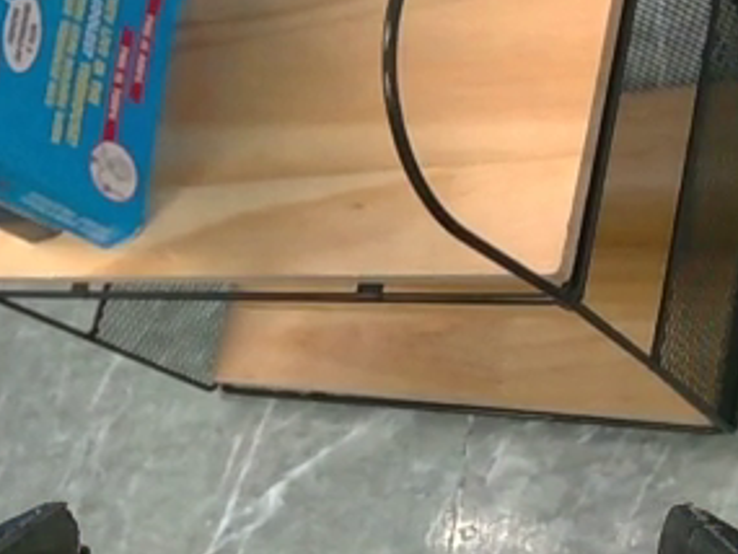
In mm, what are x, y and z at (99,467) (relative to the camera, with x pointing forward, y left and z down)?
(622, 166, 118)

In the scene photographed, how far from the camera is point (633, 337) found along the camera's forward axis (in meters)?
0.429

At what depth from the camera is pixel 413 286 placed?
1.051 ft

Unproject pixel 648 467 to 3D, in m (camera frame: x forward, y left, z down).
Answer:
(0.420, -0.118, 0.081)

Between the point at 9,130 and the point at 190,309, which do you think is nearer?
the point at 9,130

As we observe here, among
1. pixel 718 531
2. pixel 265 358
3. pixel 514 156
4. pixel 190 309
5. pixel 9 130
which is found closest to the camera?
pixel 718 531

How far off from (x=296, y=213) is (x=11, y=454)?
41.5 cm

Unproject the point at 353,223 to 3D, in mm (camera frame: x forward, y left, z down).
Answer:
(336, 5, -16)

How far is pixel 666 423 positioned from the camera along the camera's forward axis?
0.414 m

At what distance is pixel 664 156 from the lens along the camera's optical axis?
0.453m

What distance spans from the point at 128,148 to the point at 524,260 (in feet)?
0.591

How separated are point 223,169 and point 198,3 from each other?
3.38 inches

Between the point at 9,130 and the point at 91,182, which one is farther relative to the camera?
the point at 91,182

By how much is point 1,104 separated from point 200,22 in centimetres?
9.8

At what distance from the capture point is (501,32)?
1.077ft

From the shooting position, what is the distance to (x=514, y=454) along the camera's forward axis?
1.508 ft

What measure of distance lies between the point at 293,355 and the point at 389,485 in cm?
9.1

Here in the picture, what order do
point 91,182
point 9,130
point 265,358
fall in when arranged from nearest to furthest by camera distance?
point 9,130, point 91,182, point 265,358

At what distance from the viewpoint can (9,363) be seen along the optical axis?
0.712 m

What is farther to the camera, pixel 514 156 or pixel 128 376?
pixel 128 376

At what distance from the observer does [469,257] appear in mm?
303

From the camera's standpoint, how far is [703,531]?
0.417ft

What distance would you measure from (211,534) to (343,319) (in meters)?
0.141
